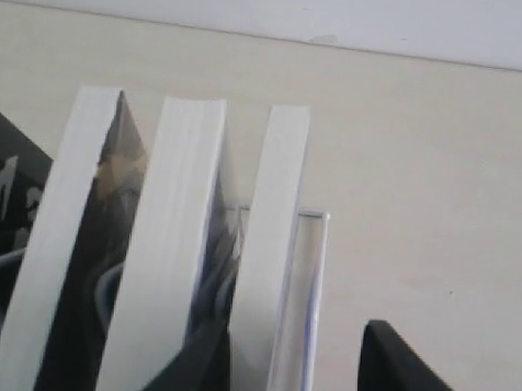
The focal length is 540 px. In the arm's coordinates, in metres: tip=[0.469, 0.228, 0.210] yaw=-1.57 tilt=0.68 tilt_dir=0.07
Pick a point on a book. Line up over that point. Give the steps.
Book: at (0, 168)
Spot straight below the gripper: (309, 381)
Error right in the picture ≈ -0.104 m
Error up in the picture ≈ 0.065 m
Picture right, in the arm's axes = (cos(yaw), sin(yaw)) = (cos(-1.57), sin(-1.57)) = (0.001, -1.000)
Picture up, in the arm's axes = (-sin(yaw), cos(yaw)) = (1.000, 0.001)
Move = error right × picture right + error up × picture up = -0.104 × (0.001, -1.000) + 0.065 × (1.000, 0.001) = (0.065, 0.104) m
New position = tip + move = (0.469, 0.228) + (0.065, 0.104) = (0.534, 0.332) m
Length of the move = √(0.065² + 0.104²) = 0.123 m
Lined up before the move (within 0.02 m)? 0.123 ≥ 0.02, so no
